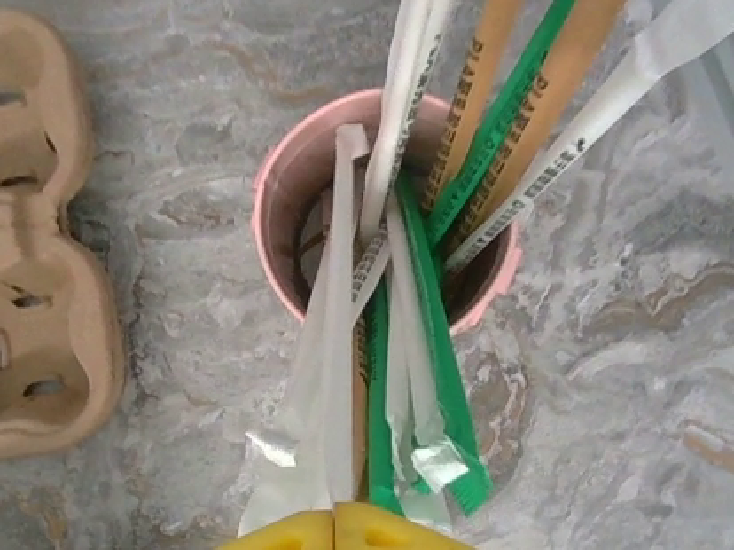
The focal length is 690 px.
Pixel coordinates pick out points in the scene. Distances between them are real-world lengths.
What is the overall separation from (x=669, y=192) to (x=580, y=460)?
14.4 cm

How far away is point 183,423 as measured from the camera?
0.355 meters

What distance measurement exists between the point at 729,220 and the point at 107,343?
31.2 centimetres

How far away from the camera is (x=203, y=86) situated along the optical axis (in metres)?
0.370

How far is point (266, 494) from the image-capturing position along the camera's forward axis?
6.42 inches

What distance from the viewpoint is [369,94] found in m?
0.251

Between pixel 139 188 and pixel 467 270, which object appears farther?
pixel 139 188

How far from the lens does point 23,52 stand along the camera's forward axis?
331 millimetres

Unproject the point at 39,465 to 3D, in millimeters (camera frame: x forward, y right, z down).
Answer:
(354, -173, 101)

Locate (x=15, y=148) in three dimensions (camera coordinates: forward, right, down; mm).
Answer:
(359, -188, -68)

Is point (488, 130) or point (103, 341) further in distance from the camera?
point (103, 341)

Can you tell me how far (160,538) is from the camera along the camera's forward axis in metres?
0.351

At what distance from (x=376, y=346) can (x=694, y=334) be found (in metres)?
0.210

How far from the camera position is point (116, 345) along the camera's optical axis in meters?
0.315

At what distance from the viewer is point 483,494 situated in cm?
16.3

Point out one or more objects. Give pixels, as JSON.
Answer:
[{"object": "white paper-wrapped straw", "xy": [341, 316]}]

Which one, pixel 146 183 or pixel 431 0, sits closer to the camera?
pixel 431 0

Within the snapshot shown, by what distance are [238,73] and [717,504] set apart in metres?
0.330
